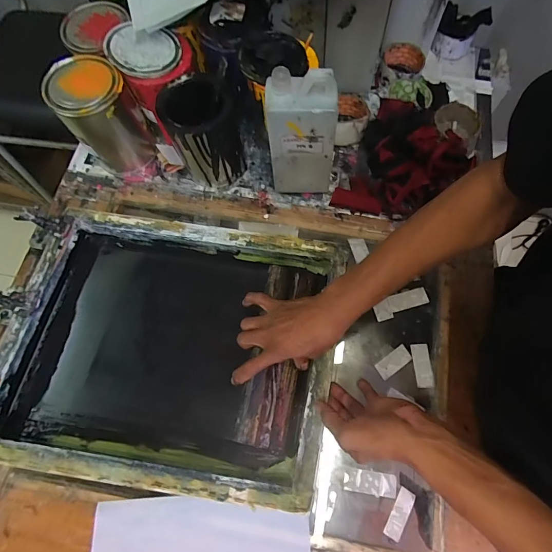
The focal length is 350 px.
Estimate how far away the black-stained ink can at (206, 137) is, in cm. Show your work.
Edge pixels: (179, 80), (231, 185)
Actual span ≈ 19.0 cm
Span in the image = sqrt((231 - 179)^2 + (185 - 80)^2) = 117 px
Distance from the camera = focal length * actual span / span in the image = 350 * 19.0 / 117 = 56.8 cm
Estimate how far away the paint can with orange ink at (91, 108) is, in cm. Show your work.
Edge pixels: (58, 61), (154, 172)
Actual span ≈ 24.1 cm
Span in the image = sqrt((154 - 58)^2 + (172 - 61)^2) = 147 px
Distance from the camera = focal length * actual span / span in the image = 350 * 24.1 / 147 = 57.4 cm
